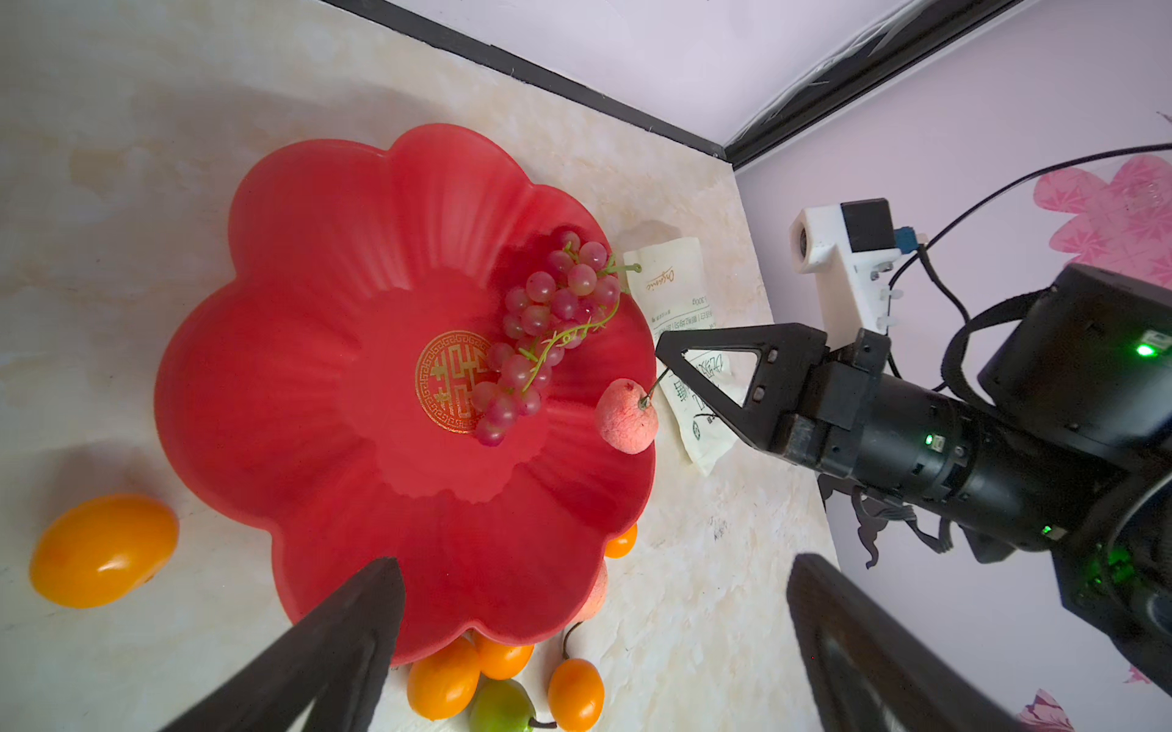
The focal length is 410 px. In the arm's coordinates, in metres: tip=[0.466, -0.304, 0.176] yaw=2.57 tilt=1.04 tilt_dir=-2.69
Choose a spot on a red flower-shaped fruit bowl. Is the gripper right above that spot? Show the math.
Red flower-shaped fruit bowl: at (318, 355)
Spot straight below the gripper: (377, 549)
Error right in the picture: about -0.042 m
Error up in the picture: about 0.084 m
Picture right, in the arm's axes = (cos(yaw), sin(yaw)) = (cos(2.57), sin(2.57)) = (-0.841, 0.541)
Picture up, in the arm's axes = (-sin(yaw), cos(yaw)) = (-0.541, -0.841)
Move = error right * picture right + error up * picture up = -0.042 * (-0.841, 0.541) + 0.084 * (-0.541, -0.841) = (-0.010, -0.093) m
New position = tip + move = (0.466, -0.304) + (-0.010, -0.093) = (0.456, -0.397) m
Distance to move = sqrt((-0.010)^2 + (-0.093)^2) = 0.094 m
Lined up (within 0.02 m)? 0.094 >= 0.02, so no
